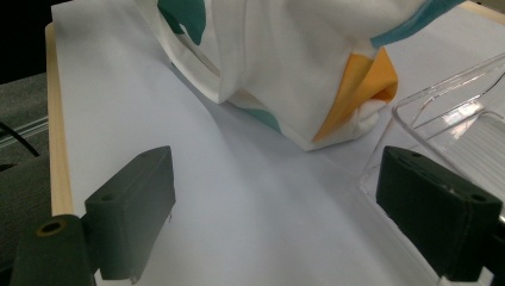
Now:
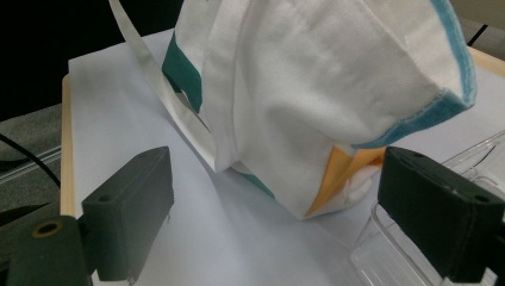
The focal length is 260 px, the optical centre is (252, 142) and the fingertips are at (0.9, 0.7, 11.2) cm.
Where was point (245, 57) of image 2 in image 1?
out of view
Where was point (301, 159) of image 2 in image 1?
[317, 64]
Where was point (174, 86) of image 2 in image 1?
[171, 22]
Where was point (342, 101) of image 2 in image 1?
out of view
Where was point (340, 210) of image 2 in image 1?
[347, 141]
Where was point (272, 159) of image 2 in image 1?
[284, 70]
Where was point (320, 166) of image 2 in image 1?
[337, 74]
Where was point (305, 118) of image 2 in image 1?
[327, 8]
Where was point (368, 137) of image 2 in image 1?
[397, 19]
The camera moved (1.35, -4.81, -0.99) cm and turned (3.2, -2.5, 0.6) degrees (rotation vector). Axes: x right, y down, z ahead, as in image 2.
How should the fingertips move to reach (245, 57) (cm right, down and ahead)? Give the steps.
In image 1: out of view, so can't triangulate
Estimated depth ≈ 15.1 cm
Right of the camera = (x - centre x) · depth / focal length = (245 - 252) · 15.1 / 260 = -0.4 cm
Down from the camera = (y - centre y) · depth / focal length = (57 - 142) · 15.1 / 260 = -4.9 cm
Offset = (right, down, depth) - fingertips = (-0.4, -4.9, 15.1) - (0.9, 0.7, 11.2) = (-1.3, -5.6, 3.9) cm
Between the fingers? no
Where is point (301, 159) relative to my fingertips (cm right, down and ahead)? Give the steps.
In image 1: (317, 64)
Lens distortion: small
With the camera's turn undone = (317, 64) rotated by (-3.2, 2.5, -0.6) degrees = (327, 78)
Shift in y = 78 - 159 = -81 px
Pixels from centre = 78 - 142 = -64 px
Depth = (focal length · move down - pixels from centre · move ahead) / shift = (260 · (-4.81) - (-64) · (-0.99)) / (-81) = (-1250.6 - 63.36) / (-81) = -1313.96 / (-81) = 16.2 cm
Right of the camera = (x - centre x) · depth / focal length = (301 - 252) · 16.2 / 260 = 3.1 cm
Down from the camera = (y - centre y) · depth / focal length = (159 - 142) · 16.2 / 260 = 1.1 cm
Offset = (right, down, depth) - fingertips = (3.1, 1.1, 16.2) - (0.9, 0.7, 11.2) = (2.2, 0.4, 5.0) cm
Between the fingers? no
